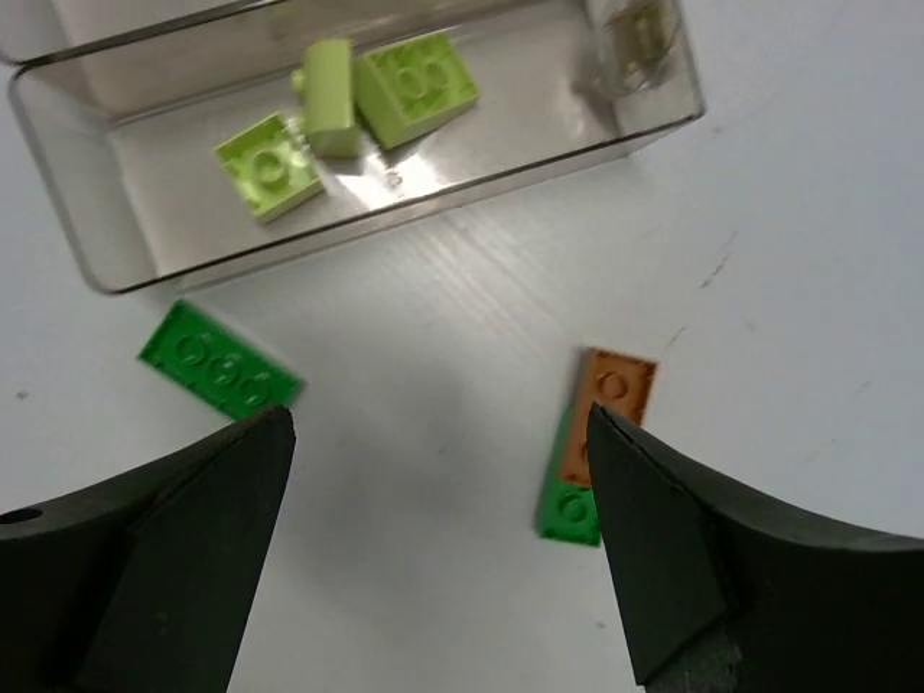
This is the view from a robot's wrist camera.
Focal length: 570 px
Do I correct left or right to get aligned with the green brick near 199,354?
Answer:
Left
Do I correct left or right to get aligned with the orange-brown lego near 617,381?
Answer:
Right
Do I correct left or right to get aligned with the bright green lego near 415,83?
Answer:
Left
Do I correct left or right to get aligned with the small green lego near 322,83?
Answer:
Left
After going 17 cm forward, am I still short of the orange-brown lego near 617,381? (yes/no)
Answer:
No
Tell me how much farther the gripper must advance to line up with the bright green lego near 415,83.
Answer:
147 mm
